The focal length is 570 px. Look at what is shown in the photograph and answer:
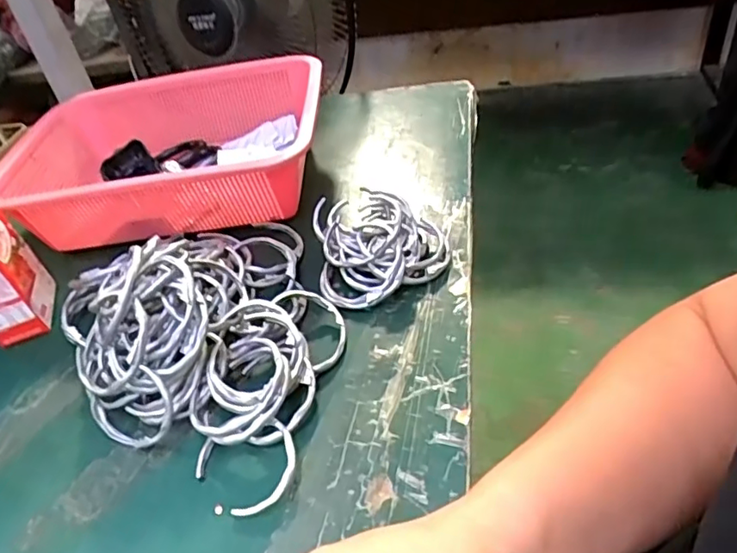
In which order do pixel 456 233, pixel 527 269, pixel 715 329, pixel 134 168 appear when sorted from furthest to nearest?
pixel 527 269 > pixel 134 168 > pixel 456 233 > pixel 715 329

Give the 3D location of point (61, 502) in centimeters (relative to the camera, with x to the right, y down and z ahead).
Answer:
(-18.7, 13.8, 34.8)

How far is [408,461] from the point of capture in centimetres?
32.8

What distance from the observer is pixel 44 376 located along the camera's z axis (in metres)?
0.428

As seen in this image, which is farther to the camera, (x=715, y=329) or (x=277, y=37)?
(x=277, y=37)

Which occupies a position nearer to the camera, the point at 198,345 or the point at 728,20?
the point at 198,345

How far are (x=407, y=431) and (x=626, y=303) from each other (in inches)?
44.74

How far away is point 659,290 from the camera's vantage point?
136.8cm

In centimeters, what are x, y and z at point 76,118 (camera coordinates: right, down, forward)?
(-31.1, -16.8, 60.6)

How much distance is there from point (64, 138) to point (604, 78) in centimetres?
199.6

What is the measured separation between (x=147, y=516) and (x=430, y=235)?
28.0 cm

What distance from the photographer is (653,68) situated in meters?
2.095

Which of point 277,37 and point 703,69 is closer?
point 277,37

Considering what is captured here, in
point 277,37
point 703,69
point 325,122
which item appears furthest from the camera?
point 703,69

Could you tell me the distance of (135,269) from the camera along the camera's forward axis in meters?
0.364

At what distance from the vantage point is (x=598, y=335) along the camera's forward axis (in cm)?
127.0

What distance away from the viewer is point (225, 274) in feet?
1.368

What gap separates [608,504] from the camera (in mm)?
254

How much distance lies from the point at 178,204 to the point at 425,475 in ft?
1.025

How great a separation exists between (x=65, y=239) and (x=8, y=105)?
5.140 feet

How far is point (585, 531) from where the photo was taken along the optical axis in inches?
9.61

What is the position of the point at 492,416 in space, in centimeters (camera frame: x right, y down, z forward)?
(24.7, 28.0, 115.2)

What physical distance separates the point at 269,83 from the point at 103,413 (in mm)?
375
